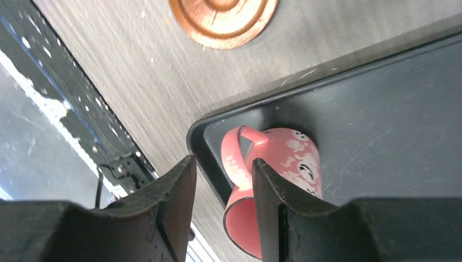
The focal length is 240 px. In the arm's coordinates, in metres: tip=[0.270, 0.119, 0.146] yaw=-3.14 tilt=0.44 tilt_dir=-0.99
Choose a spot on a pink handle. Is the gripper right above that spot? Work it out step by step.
Pink handle: at (239, 174)
Going straight down, the gripper lands at: (255, 91)
Error right in the picture: about 0.006 m (measured in the arm's xy plane; from this camera angle, the point appears left of the landing spot)
Error up in the picture: about -0.030 m
Picture right, in the arm's axes = (cos(yaw), sin(yaw)) = (cos(-3.14), sin(-3.14)) = (-1.000, -0.002)
Picture up, in the arm's axes = (-sin(yaw), cos(yaw)) = (0.002, -1.000)
Move = error right * picture right + error up * picture up = 0.006 * (-1.000, -0.002) + (-0.030) * (0.002, -1.000) = (-0.006, 0.030) m
Target = tip + move = (0.270, 0.119) + (-0.006, 0.030) = (0.264, 0.149) m
Length of the move = sqrt((-0.006)^2 + 0.030^2) = 0.031 m
Lined up (within 0.02 m)? 0.031 >= 0.02, so no
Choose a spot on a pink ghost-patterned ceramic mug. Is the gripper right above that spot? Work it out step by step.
Pink ghost-patterned ceramic mug: at (283, 146)
Going straight down, the gripper lands at: (255, 91)
Error right in the picture: about 0.037 m
Error up in the picture: about -0.039 m
Picture right, in the arm's axes = (cos(yaw), sin(yaw)) = (cos(-3.14), sin(-3.14)) = (-1.000, -0.002)
Picture up, in the arm's axes = (-sin(yaw), cos(yaw)) = (0.002, -1.000)
Move = error right * picture right + error up * picture up = 0.037 * (-1.000, -0.002) + (-0.039) * (0.002, -1.000) = (-0.037, 0.039) m
Target = tip + move = (0.270, 0.119) + (-0.037, 0.039) = (0.233, 0.158) m
Length of the move = sqrt((-0.037)^2 + 0.039^2) = 0.054 m
Lined up (within 0.02 m)? 0.054 >= 0.02, so no
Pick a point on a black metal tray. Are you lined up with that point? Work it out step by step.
Black metal tray: at (377, 113)
Going straight down, the gripper lands at: (255, 91)
Error right in the picture: about 0.128 m
Error up in the picture: about -0.009 m
Picture right, in the arm's axes = (cos(yaw), sin(yaw)) = (cos(-3.14), sin(-3.14)) = (-1.000, -0.002)
Picture up, in the arm's axes = (-sin(yaw), cos(yaw)) = (0.002, -1.000)
Move = error right * picture right + error up * picture up = 0.128 * (-1.000, -0.002) + (-0.009) * (0.002, -1.000) = (-0.128, 0.009) m
Target = tip + move = (0.270, 0.119) + (-0.128, 0.009) = (0.142, 0.128) m
Length of the move = sqrt((-0.128)^2 + 0.009^2) = 0.128 m
Lined up (within 0.02 m)? 0.128 >= 0.02, so no
